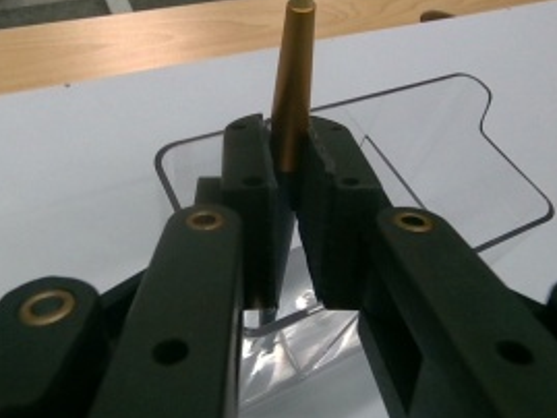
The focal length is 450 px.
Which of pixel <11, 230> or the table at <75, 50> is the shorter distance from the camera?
The nearer to the camera, of pixel <11, 230> and the table at <75, 50>, is pixel <11, 230>.
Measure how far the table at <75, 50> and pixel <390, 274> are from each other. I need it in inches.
A string stretched from the table at <75, 50> to pixel <390, 274> would measure 13 in.
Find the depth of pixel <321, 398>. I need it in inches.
Seen from the camera, pixel <321, 398> lies at a depth of 8 in.
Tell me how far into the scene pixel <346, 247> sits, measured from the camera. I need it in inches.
The distance between the lens and pixel <346, 247> is 3 in.
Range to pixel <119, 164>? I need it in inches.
In camera coordinates, pixel <119, 164> has a depth of 10 in.
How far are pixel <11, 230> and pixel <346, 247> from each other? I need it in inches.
distance from pixel <11, 230> to pixel <346, 247> is roughly 7 in
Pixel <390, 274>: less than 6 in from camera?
Yes
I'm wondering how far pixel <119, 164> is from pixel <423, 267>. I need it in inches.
The distance from pixel <423, 267> to pixel <119, 164> is 8 in.
